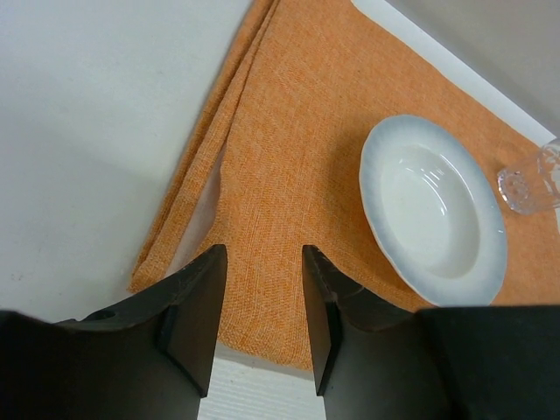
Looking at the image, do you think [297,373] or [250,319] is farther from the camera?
[297,373]

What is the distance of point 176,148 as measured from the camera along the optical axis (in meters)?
0.24

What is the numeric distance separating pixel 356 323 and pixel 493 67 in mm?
615

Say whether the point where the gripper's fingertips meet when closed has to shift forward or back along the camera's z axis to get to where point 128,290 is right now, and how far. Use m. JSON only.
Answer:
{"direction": "forward", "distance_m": 0.051}

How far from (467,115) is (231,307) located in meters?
0.40

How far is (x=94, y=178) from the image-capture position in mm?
211

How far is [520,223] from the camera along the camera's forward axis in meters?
0.42

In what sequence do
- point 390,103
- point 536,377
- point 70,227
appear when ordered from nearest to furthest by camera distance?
point 536,377, point 70,227, point 390,103

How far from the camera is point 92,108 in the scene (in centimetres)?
22.5

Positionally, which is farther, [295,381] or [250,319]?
[295,381]

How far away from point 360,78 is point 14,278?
334 mm

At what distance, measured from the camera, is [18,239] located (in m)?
0.18

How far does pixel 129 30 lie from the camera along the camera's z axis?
25.6 centimetres

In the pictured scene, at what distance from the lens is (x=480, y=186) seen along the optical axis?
34.4cm

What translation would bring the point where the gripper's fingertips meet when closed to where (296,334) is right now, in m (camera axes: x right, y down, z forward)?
(0.015, 0.061, 0.071)

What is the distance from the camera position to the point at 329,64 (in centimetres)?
33.6

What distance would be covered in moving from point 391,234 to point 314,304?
0.17 meters

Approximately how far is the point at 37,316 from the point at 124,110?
0.14 metres

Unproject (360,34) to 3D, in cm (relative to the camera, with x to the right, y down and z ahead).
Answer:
(8.6, -19.8, 37.4)

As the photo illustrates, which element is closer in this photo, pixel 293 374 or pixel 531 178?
pixel 293 374

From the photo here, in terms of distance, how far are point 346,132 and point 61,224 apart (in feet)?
0.79

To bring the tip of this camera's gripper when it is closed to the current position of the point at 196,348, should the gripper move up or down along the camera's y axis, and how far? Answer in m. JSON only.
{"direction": "down", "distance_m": 0.022}

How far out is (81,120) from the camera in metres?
0.22

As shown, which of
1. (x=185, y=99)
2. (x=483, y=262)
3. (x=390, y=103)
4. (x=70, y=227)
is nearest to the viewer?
(x=70, y=227)

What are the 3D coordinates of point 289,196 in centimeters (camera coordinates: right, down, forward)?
(0.5, -1.4, 26.5)

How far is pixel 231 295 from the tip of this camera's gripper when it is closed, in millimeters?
68

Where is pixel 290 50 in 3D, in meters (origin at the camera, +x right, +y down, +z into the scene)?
(0.008, -0.148, 0.307)
